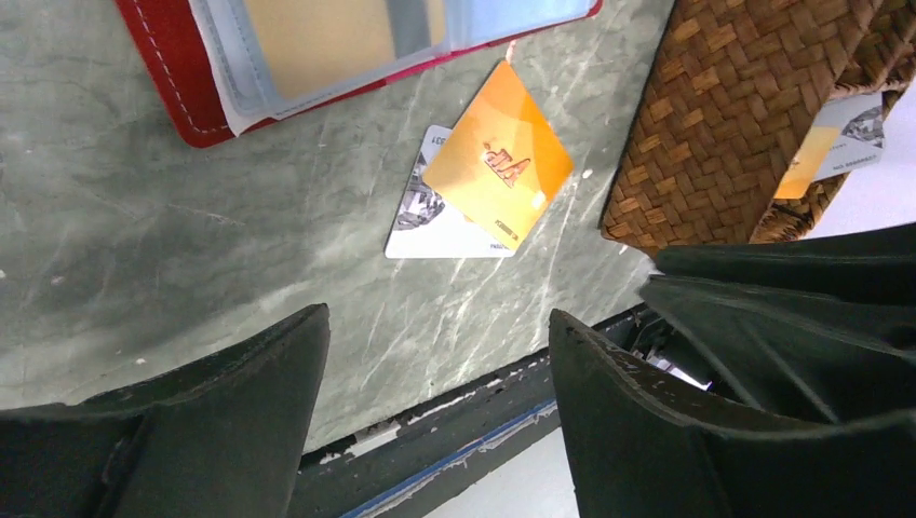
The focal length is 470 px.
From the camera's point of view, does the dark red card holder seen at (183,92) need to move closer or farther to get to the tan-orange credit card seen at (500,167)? farther
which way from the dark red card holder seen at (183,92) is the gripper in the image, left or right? right
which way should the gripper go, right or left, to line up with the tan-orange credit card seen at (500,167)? right
